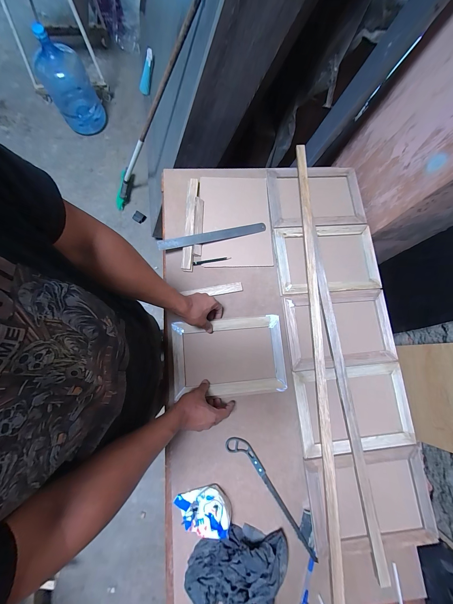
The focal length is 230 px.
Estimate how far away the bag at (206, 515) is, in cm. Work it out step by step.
Opposite edges: (173, 504), (231, 504)
True size ≈ 13.1 cm
Size in pixels = 231 - 173 = 58 px
Depth = focal length × true size / size in pixels = 230 × 13.1 / 58 = 51.9 cm
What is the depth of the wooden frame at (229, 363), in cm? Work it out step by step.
Opposite edges: (172, 357), (284, 357)
True size ≈ 30.3 cm
Size in pixels = 284 - 172 = 112 px
Depth = focal length × true size / size in pixels = 230 × 30.3 / 112 = 62.2 cm
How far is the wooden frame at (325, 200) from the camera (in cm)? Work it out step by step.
Opposite edges: (268, 199), (361, 195)
True size ≈ 29.5 cm
Size in pixels = √((361 - 268)² + (199 - 195)²) = 93 px
Depth = focal length × true size / size in pixels = 230 × 29.5 / 93 = 73.0 cm
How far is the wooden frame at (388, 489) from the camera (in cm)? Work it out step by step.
Opposite edges: (309, 508), (428, 490)
True size ≈ 28.8 cm
Size in pixels = √((428 - 309)² + (508 - 490)²) = 120 px
Depth = focal length × true size / size in pixels = 230 × 28.8 / 120 = 55.2 cm
